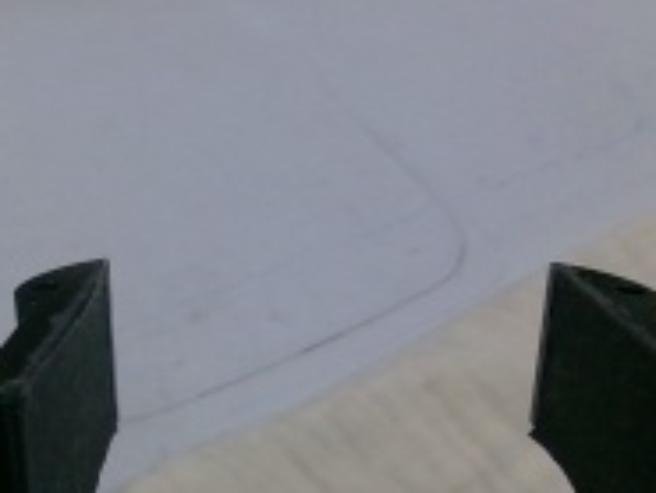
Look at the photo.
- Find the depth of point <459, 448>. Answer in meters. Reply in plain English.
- Point <459, 448> has a depth from the camera of 0.168m.
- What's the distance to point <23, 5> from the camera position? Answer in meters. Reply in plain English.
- Seen from the camera, point <23, 5> lies at a depth of 0.261m.
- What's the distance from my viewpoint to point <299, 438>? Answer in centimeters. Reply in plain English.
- The camera is separated from point <299, 438> by 15.4cm.
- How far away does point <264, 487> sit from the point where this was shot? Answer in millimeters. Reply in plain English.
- The camera is separated from point <264, 487> by 143mm.
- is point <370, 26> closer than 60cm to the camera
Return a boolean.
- true
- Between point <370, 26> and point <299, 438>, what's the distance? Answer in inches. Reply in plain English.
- The straight-line distance between point <370, 26> and point <299, 438> is 8.2in.
